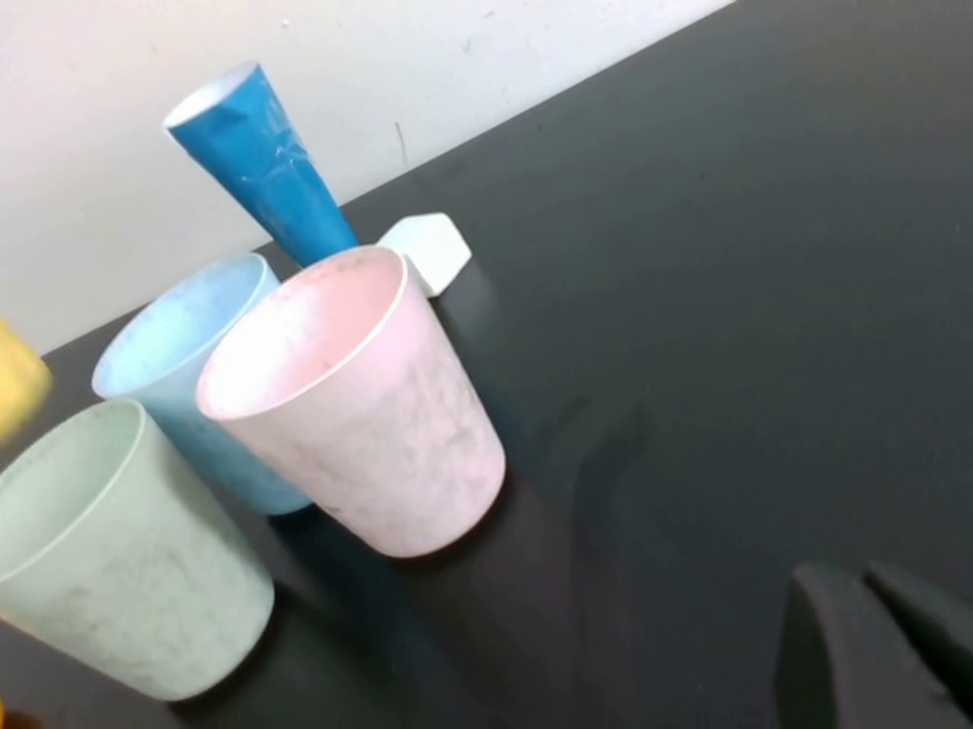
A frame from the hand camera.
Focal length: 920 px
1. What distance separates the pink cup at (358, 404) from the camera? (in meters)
About 0.223 m from the camera.
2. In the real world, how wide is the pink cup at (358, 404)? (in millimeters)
Roughly 57 mm.
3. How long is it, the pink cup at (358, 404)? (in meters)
It's 0.089 m long.
